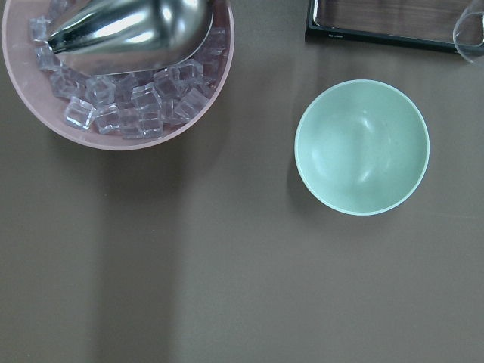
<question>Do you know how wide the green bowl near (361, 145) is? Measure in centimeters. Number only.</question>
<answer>13</answer>
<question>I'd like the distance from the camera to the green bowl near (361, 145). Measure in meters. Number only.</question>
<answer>0.40</answer>
